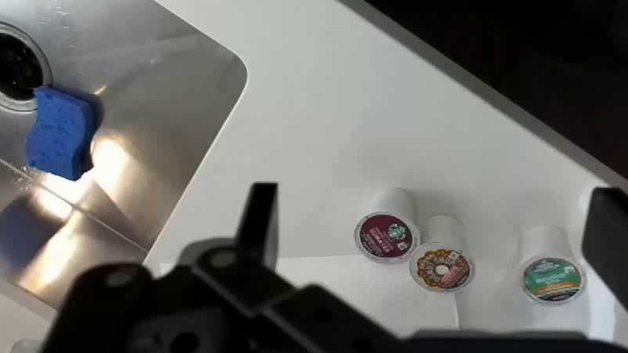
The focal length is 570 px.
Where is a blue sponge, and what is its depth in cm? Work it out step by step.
Position in the image: (55, 137)
Opposite edges: (31, 127), (92, 139)
Apparent span = sqrt((92 - 31)**2 + (139 - 127)**2) = 62 px
Actual span ~ 7.8 cm
Depth = focal length * actual span / apparent span = 570 * 7.8 / 62 = 71.7 cm
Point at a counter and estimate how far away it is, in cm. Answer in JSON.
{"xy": [327, 120], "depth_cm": 45.1}
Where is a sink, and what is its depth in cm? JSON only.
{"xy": [155, 57], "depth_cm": 65.6}
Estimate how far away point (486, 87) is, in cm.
43.7
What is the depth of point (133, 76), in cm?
67.5
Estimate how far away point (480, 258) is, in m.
0.479
